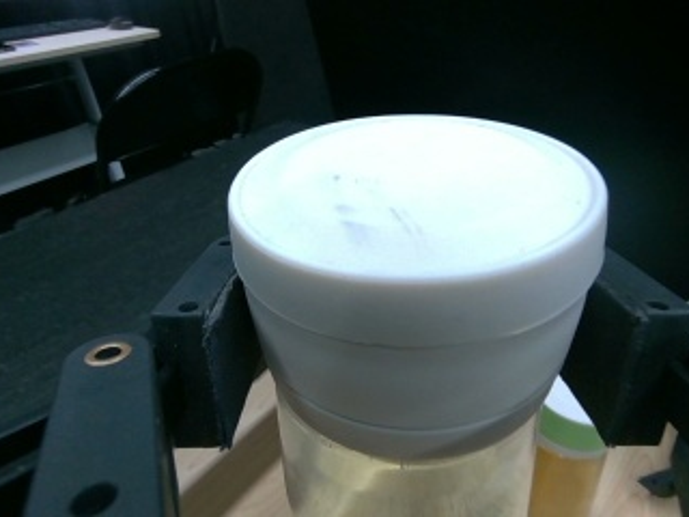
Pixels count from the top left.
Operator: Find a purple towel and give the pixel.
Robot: This photo doesn't show any purple towel.
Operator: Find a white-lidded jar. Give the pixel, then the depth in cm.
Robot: (x=414, y=313), 5.9 centimeters
